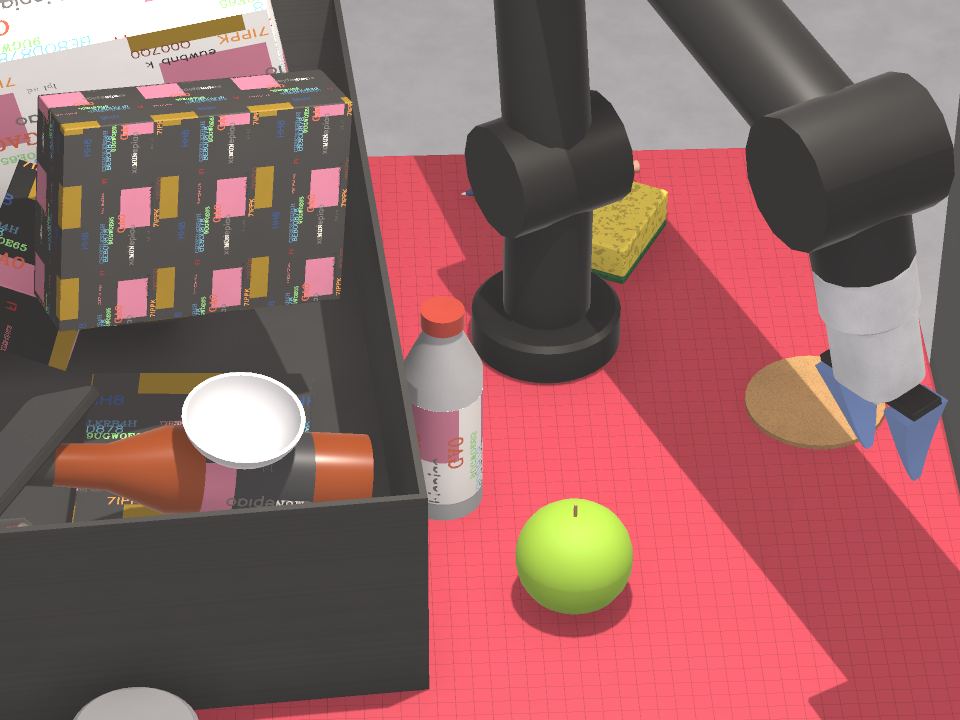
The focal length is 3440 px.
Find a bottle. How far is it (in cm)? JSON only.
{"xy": [207, 484], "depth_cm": 230.5}
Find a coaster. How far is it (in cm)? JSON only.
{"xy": [799, 406], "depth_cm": 251.4}
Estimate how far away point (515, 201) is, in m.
2.438
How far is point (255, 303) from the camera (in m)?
2.384
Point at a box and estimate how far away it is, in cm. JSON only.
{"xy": [190, 198], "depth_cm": 232.5}
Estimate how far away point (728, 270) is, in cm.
264.6
